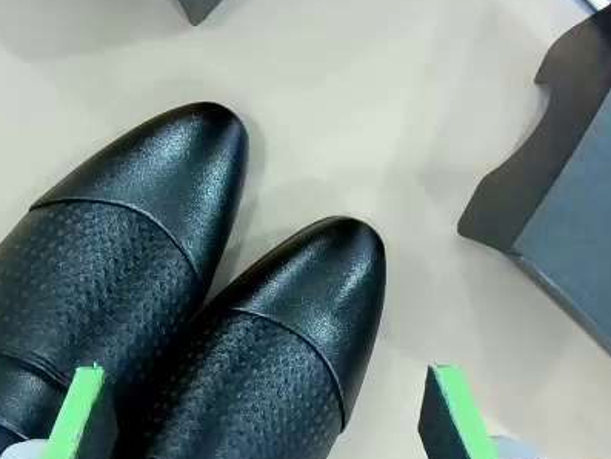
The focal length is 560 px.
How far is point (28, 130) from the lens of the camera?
0.243 m

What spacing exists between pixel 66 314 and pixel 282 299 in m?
0.084

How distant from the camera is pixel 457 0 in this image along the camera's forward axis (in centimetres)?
31.6

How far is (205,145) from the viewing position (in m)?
0.230

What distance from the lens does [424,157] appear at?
0.293 metres

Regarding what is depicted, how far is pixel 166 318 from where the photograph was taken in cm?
20.3

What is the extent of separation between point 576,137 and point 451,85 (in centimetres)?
8.7

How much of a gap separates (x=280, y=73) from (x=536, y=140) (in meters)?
0.138

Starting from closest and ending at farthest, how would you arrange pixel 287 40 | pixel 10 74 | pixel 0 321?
pixel 0 321 < pixel 10 74 < pixel 287 40

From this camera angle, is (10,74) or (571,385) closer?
(10,74)

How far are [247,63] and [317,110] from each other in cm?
4.3

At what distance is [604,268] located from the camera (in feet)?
0.788

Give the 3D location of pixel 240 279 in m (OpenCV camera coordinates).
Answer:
(-0.027, 0.021, 0.236)

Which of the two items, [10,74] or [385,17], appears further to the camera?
[385,17]

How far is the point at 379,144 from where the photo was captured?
28.7 cm

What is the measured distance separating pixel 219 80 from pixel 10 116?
106 millimetres

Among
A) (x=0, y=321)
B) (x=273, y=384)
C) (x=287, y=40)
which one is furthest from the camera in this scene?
(x=287, y=40)

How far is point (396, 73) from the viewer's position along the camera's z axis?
0.296 m

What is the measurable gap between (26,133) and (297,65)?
141mm

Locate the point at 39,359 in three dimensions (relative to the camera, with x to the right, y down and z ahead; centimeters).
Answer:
(-8.9, 4.5, 17.0)

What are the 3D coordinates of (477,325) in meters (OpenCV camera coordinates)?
(0.093, 0.051, 0.288)

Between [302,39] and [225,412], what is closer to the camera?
[225,412]

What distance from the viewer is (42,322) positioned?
179mm
